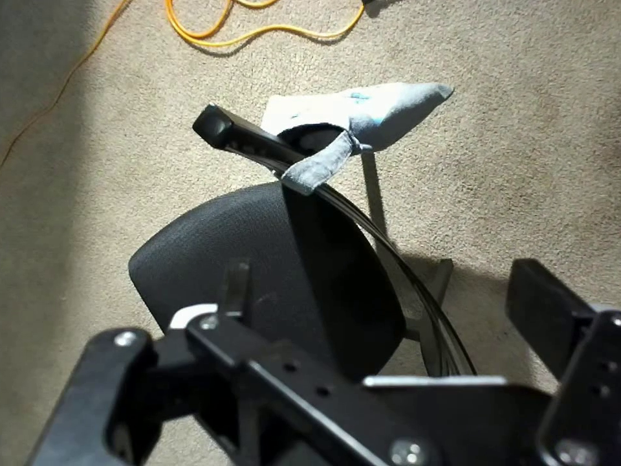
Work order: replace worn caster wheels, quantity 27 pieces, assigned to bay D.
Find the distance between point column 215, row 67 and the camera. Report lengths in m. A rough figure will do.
Depth: 1.2 m.

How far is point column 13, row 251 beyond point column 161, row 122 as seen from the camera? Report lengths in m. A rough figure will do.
That's about 0.2 m.

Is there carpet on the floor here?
Yes, the floor is covered with carpet.

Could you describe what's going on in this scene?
The view looks down on a dark chair standing on a beige carpet, with a light bluish cloth draped over its backrest. A bright orange-yellow cable curls across the floor at the top, and black mechanical gripper parts fill the lower edge. Strong light casts shadows across the carpet.

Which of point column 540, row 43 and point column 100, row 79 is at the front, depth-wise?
The nearer one is point column 540, row 43.

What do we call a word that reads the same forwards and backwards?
It is called a palindrome.

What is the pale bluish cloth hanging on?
The back of the chair

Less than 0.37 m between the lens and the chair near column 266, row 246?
no

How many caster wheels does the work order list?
27 pieces

